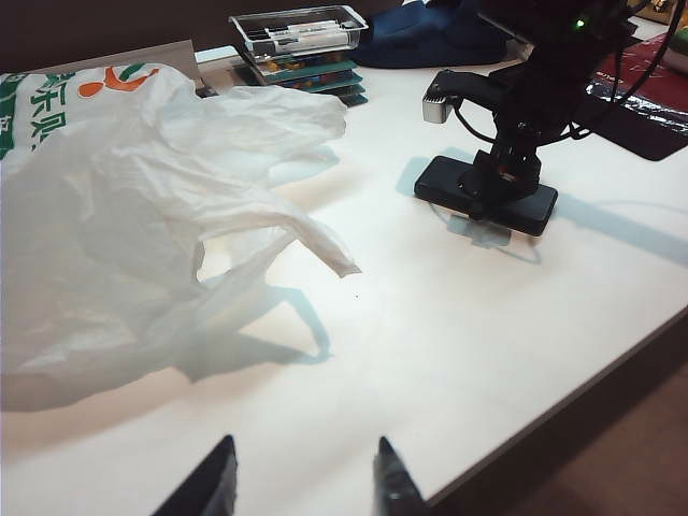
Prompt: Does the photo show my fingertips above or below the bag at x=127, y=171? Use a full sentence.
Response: In the photo, the fingertips are below the bag at x=127, y=171.

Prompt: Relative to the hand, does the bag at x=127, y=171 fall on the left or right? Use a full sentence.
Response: The side of the gripper that the bag at x=127, y=171 is on is the left.

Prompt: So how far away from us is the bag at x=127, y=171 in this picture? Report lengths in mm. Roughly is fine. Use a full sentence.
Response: From the look of it, the bag at x=127, y=171 is 274 millimetres from the camera.

